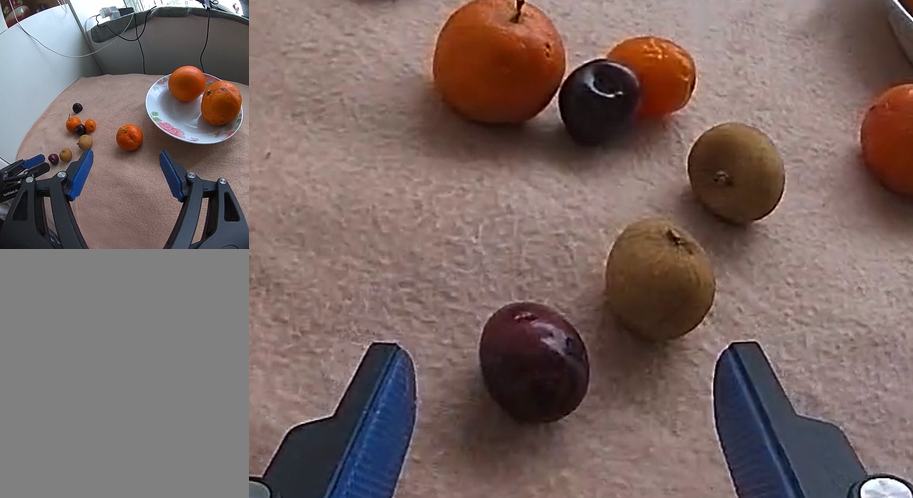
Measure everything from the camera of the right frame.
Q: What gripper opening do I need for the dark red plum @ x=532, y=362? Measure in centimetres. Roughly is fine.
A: 2cm
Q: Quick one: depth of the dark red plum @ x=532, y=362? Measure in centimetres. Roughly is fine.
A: 13cm
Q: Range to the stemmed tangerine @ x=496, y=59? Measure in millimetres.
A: 187mm
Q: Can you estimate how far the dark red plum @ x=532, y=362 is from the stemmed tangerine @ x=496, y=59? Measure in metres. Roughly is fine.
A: 0.09m
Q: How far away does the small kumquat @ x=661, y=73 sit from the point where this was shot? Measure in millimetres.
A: 214mm
